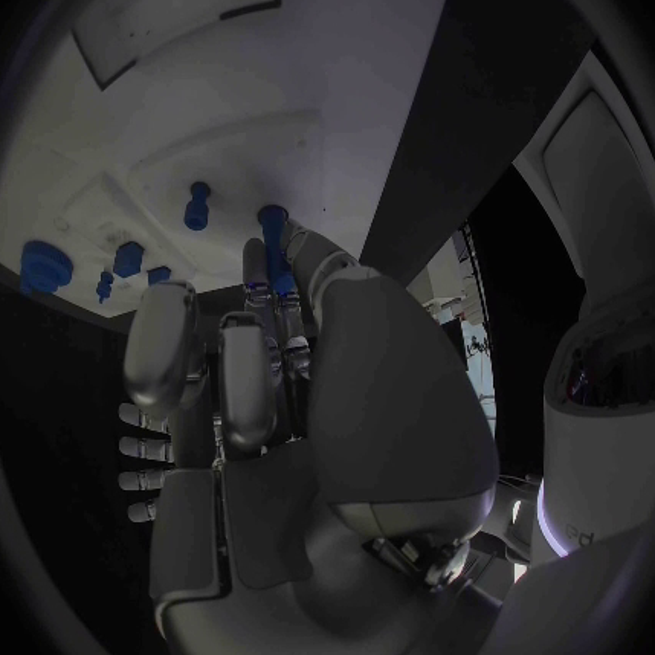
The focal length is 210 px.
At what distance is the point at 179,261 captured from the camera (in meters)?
0.150

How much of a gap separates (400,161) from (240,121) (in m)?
0.102

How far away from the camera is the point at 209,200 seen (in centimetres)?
10.4

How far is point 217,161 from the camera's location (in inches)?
3.31

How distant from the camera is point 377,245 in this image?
0.710ft

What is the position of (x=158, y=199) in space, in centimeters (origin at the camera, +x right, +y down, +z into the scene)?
(-10.3, -6.1, 8.9)

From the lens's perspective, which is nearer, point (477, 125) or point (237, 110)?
point (237, 110)

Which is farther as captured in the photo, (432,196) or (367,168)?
(432,196)

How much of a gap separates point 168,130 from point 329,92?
0.079m

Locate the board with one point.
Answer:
(194,89)

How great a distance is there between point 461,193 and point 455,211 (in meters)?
0.026

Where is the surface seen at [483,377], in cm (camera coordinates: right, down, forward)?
(243.2, 65.8, 264.5)

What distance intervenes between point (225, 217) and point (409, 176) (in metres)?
0.136

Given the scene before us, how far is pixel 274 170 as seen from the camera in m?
0.100

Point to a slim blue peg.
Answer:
[275, 241]

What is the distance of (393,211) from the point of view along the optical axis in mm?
167

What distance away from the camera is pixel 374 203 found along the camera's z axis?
6.04 inches

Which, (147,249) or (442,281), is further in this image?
(442,281)

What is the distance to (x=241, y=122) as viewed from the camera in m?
0.072
